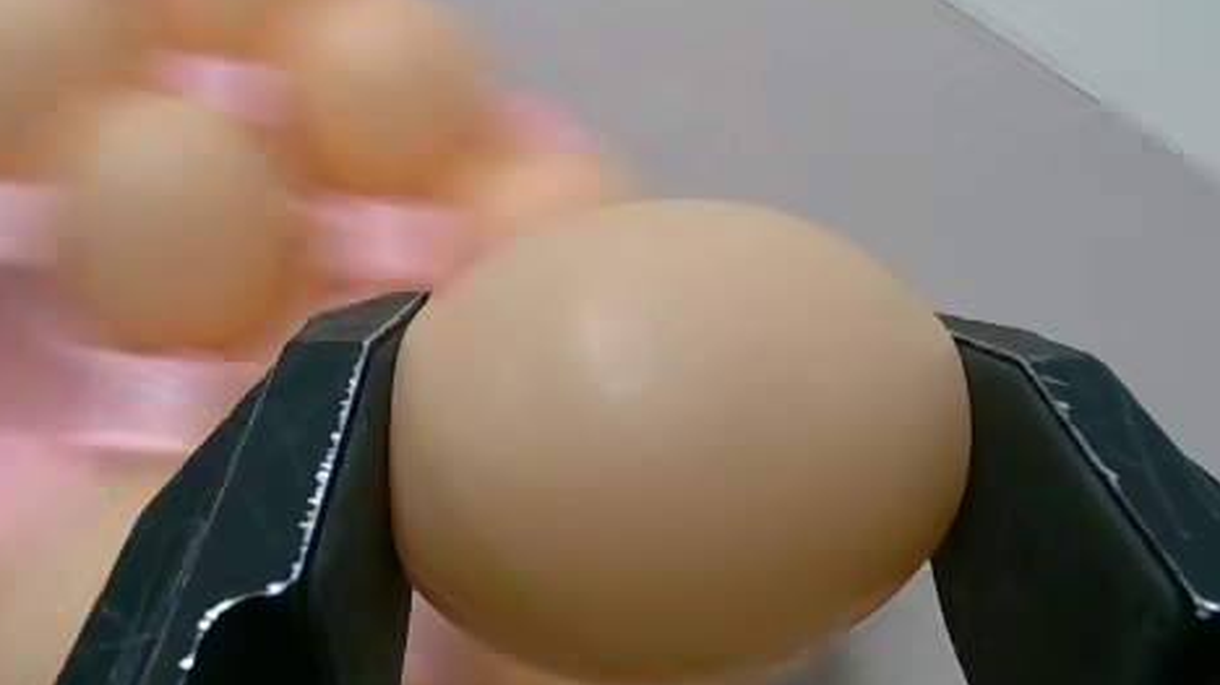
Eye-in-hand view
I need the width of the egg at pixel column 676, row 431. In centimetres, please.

4.4

